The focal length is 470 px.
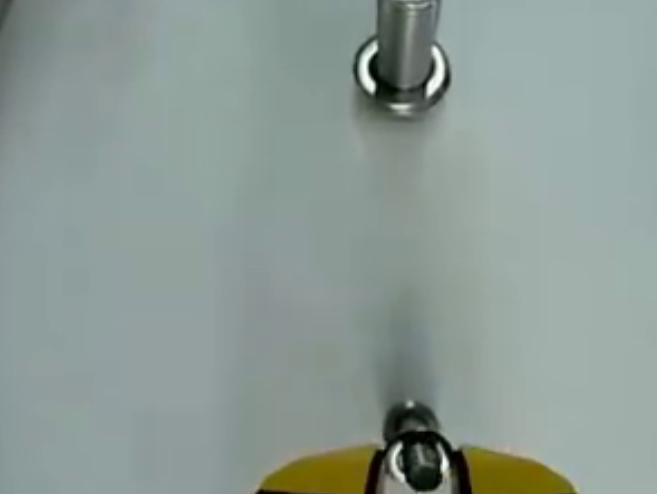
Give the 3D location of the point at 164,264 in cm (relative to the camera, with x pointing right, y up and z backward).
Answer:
(-6.6, -0.7, -18.2)

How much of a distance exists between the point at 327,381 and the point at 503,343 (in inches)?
2.60

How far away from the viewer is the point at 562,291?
0.162 meters

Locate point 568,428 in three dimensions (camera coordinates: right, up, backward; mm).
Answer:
(89, -70, -154)

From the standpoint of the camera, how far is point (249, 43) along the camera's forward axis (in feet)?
0.635

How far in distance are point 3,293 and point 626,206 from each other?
0.284 m

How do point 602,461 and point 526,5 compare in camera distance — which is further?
point 526,5

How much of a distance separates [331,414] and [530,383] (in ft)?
0.244

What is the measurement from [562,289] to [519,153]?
5.6 centimetres

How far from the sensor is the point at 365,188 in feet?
0.581

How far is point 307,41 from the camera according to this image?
0.191 m

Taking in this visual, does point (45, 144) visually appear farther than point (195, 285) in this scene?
Yes

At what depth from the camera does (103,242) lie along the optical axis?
18.7 cm

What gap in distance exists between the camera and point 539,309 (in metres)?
0.162

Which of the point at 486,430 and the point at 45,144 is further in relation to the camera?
the point at 45,144

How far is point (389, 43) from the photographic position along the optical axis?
141 mm

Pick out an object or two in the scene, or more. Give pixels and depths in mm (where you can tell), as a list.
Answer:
- small bolt (416,454): 113 mm
- metal ring (403,79)

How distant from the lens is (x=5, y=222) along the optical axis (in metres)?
0.196
